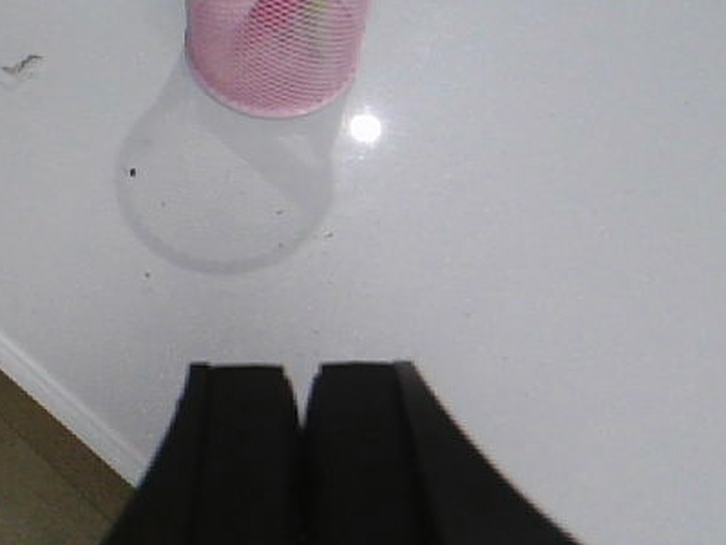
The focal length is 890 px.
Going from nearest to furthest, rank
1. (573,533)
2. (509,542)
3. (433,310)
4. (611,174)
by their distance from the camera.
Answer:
(509,542) < (573,533) < (433,310) < (611,174)

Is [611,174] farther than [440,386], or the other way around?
[611,174]

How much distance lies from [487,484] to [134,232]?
0.971ft

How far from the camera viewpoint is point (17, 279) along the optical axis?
1.141ft

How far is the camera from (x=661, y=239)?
0.400 meters

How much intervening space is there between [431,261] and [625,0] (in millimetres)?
182

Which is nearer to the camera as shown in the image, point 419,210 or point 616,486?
point 616,486

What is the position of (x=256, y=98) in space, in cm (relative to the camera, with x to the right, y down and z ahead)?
(-4.7, -7.6, 38.3)

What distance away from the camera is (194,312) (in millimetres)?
354

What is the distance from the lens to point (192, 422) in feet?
0.327

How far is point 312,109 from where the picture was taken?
39.6cm

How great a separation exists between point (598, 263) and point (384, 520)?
12.54 inches

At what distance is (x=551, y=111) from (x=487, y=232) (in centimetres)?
7.3

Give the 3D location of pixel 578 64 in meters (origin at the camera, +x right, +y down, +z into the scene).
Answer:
(0.103, -0.100, 0.431)

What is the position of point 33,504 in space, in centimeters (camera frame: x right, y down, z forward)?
(-37.2, 26.0, 101.1)

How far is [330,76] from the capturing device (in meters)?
0.382

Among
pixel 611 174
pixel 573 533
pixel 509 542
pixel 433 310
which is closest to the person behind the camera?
pixel 509 542

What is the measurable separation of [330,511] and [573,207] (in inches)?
12.93

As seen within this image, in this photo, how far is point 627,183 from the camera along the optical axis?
0.409 metres

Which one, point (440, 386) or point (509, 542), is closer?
point (509, 542)

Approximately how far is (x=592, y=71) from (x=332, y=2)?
0.158 m

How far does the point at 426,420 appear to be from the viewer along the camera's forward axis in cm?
10.0

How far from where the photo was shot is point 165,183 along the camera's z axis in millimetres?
374
